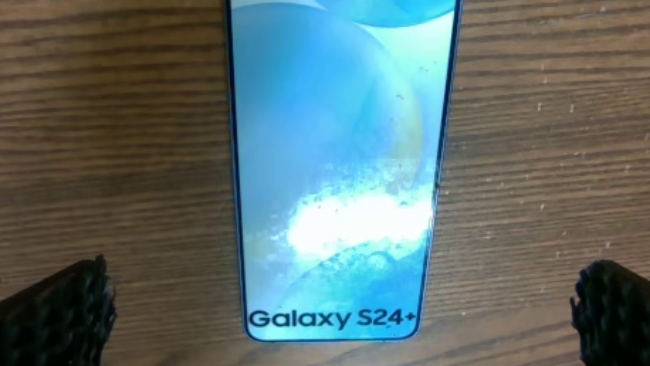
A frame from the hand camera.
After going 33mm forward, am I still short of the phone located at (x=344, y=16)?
Yes
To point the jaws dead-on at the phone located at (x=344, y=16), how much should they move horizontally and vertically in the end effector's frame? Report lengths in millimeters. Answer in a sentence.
The alignment correction needed for the phone located at (x=344, y=16) in the tool frame is 5mm right and 38mm up.
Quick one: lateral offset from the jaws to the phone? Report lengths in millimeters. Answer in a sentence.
With respect to the gripper tips, the lateral displacement of the phone is 5mm right.
